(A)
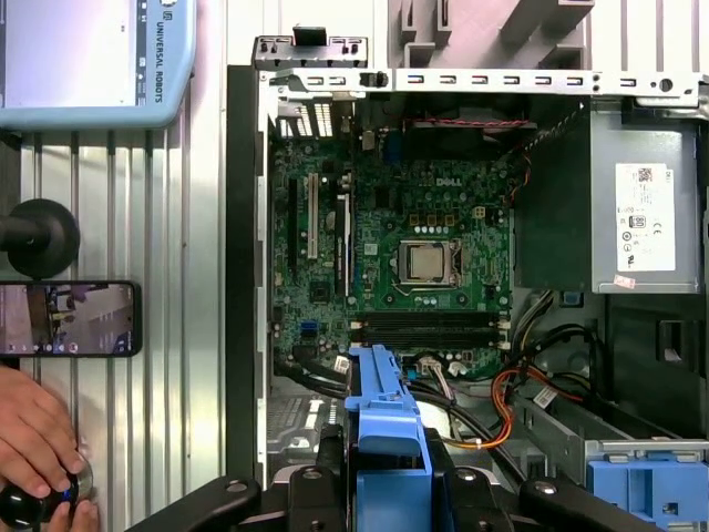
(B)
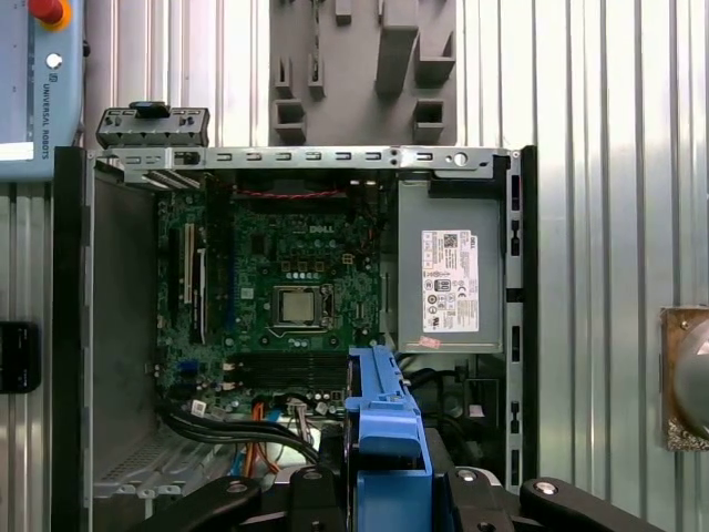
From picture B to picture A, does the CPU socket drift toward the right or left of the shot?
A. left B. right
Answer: B
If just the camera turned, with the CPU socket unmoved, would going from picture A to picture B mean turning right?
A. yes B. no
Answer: A
